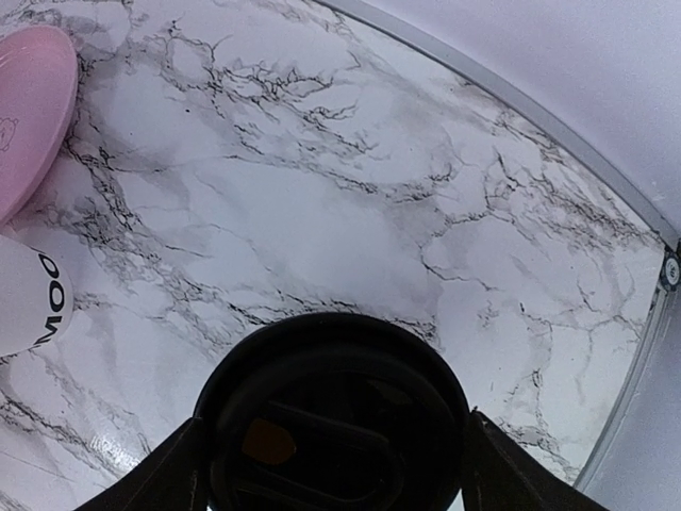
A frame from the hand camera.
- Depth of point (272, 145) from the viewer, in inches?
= 8.9
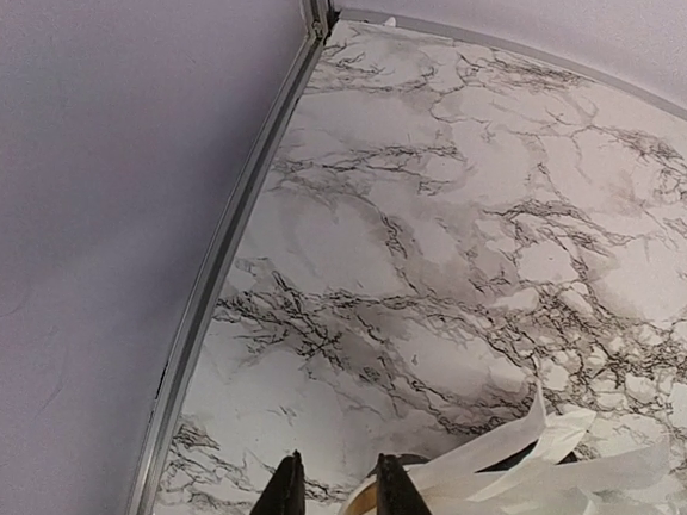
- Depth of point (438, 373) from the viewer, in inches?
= 11.9
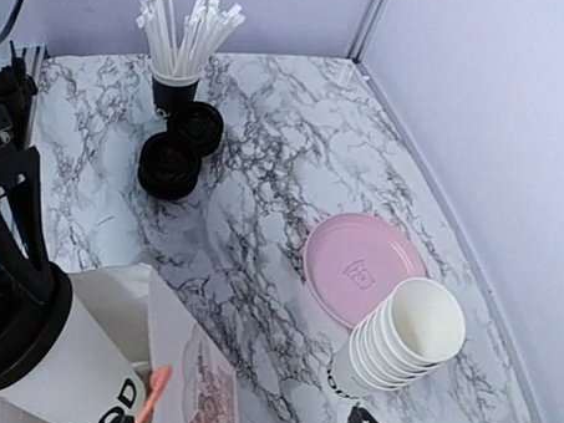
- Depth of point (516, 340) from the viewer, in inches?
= 25.2
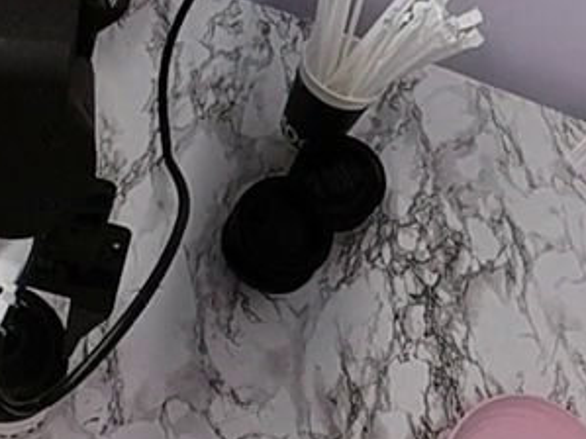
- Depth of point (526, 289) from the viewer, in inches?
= 27.6
